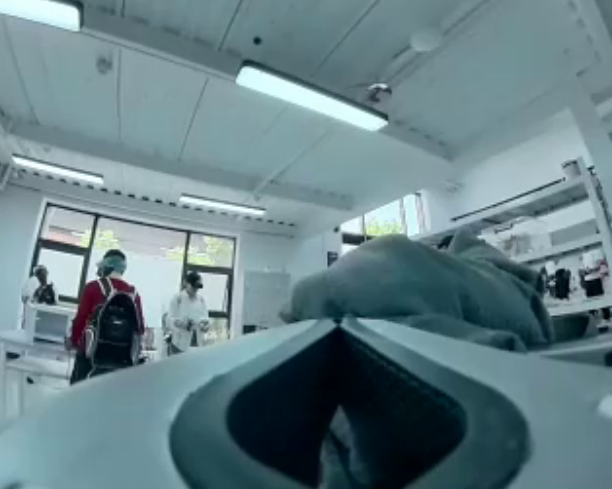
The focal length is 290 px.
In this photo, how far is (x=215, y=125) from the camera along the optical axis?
8.909 ft

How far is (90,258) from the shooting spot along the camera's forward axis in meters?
4.65

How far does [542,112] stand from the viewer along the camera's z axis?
2.01 meters

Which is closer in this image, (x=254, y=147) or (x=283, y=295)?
(x=254, y=147)

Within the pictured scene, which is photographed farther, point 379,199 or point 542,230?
point 379,199

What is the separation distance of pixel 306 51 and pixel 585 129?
243.2 cm

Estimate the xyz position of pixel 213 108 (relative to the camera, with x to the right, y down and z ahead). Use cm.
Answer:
(-87.7, -121.4, 244.3)

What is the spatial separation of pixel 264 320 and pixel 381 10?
497.3cm

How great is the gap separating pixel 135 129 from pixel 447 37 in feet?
10.16

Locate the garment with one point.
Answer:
[416, 279]

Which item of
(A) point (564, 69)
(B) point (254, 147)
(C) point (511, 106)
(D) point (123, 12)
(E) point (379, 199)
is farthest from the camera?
(E) point (379, 199)

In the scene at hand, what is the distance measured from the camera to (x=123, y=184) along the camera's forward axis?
13.979ft

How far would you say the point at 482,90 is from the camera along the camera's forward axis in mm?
2039

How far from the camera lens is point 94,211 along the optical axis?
4.67m

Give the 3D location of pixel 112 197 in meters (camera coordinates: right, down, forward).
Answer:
(-3.414, -0.676, 4.693)

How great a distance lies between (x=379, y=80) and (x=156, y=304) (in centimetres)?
514.1

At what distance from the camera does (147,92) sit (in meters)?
2.21

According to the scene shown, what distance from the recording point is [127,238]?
16.418 ft
